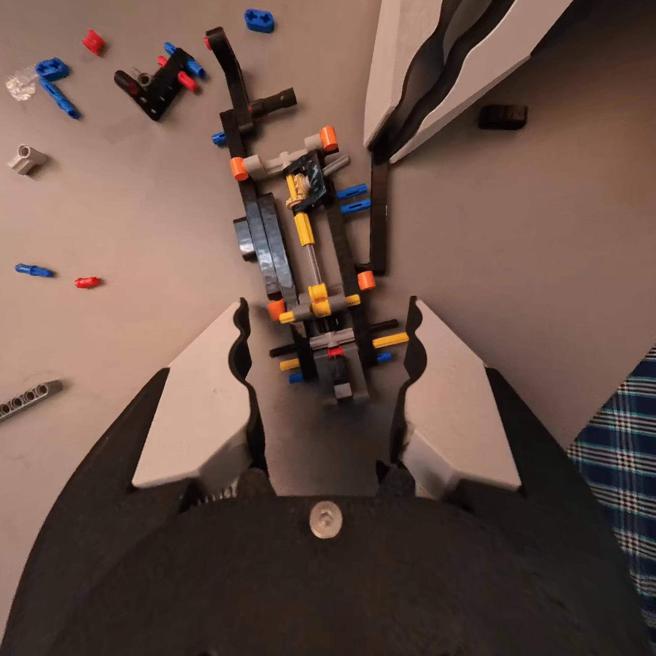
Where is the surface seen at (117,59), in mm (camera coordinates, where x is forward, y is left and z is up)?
(154, 118, 150)

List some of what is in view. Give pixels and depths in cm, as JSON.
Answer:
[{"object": "grey beam", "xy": [30, 395], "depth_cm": 15.6}, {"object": "grey connector", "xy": [26, 159], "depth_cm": 15.0}, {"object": "black angled sub-assembly", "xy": [156, 89], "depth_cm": 14.6}]

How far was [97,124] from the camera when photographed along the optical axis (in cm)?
15.5

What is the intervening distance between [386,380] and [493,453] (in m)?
0.093

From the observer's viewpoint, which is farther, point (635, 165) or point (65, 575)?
point (635, 165)

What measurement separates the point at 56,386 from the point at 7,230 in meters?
0.095

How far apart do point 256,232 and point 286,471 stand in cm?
13.5

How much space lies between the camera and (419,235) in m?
0.154

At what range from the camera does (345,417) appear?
158 mm

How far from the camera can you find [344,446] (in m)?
0.158

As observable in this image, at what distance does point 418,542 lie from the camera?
0.046 m

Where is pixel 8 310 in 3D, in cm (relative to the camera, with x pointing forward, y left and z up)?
(16.0, 18.6, 1.0)

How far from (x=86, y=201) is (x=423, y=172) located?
0.626 feet

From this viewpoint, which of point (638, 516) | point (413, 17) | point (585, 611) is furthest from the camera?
point (638, 516)

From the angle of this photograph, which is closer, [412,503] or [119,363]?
[412,503]

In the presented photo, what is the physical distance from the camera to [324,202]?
0.479 feet

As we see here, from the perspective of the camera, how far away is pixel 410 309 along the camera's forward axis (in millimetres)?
122

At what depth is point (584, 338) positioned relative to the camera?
0.500 ft
